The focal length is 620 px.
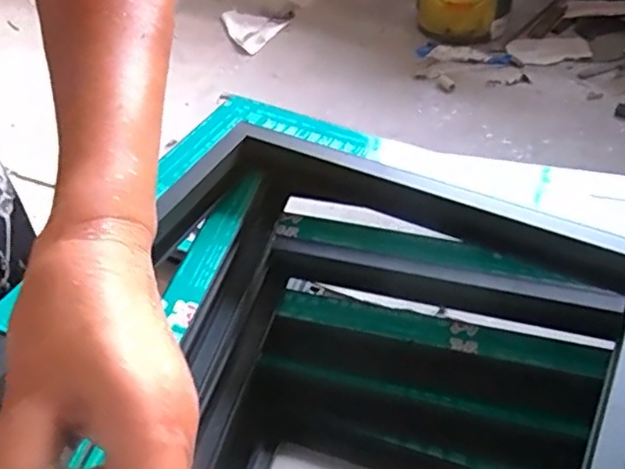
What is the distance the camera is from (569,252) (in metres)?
0.63

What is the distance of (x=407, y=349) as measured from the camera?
2.521 feet

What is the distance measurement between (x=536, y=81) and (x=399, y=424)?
3.730ft

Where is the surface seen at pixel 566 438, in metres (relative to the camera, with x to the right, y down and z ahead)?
(0.301, 0.241, 0.757)

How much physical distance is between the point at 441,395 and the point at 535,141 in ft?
2.82

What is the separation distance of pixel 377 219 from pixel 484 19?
3.842 feet

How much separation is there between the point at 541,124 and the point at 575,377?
0.89m

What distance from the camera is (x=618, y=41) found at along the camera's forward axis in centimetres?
177.0

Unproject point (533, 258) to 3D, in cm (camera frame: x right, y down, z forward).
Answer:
(23.1, 2.4, 65.7)

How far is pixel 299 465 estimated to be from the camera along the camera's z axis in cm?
92.5

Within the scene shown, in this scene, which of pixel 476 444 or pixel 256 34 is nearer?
pixel 476 444

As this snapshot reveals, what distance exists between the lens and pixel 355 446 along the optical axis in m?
0.84

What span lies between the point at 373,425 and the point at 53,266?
65.9 cm

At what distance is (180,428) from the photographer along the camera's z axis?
22.1cm

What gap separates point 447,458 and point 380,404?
0.11m

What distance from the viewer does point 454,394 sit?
0.78 meters

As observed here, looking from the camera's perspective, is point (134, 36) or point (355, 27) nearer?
point (134, 36)

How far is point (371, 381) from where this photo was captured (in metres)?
0.80

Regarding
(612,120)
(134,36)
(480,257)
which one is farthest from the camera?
(612,120)

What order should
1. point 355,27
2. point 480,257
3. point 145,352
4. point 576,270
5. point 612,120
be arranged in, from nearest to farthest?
point 145,352 → point 576,270 → point 480,257 → point 612,120 → point 355,27

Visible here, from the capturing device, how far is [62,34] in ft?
0.98

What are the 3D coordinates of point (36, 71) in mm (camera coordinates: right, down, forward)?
(-1059, -625, 2333)

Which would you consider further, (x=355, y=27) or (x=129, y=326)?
(x=355, y=27)
